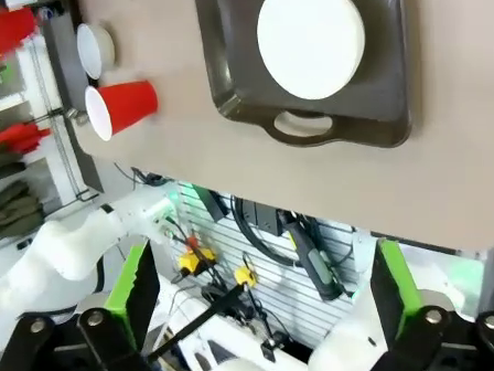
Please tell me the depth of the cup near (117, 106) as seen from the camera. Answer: 65 cm
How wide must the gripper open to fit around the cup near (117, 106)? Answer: 8 cm
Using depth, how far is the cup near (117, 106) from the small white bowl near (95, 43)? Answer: 17 cm
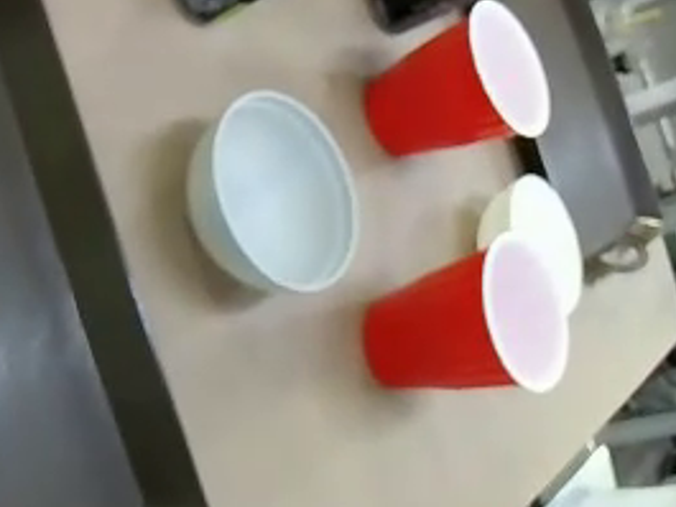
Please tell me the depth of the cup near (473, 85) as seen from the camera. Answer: 57 cm
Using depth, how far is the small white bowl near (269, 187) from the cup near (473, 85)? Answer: 15 cm
